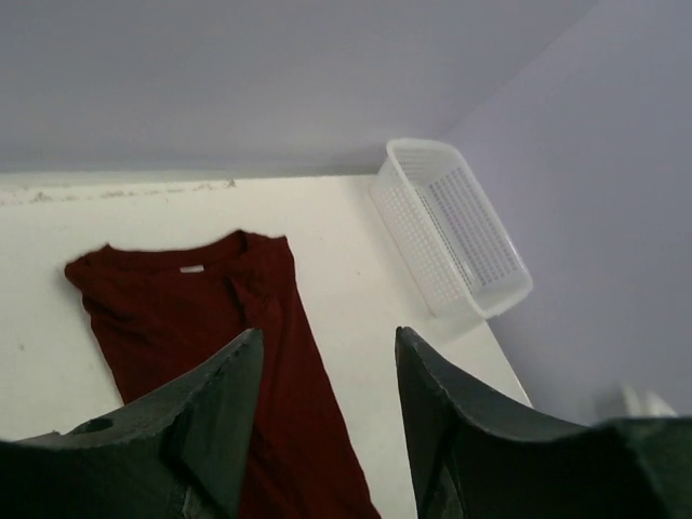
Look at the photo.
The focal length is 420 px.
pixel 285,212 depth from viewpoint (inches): 25.4
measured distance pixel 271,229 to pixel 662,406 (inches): 29.5
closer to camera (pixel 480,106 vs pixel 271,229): pixel 271,229
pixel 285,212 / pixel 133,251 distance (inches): 9.4
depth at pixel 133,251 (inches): 18.2
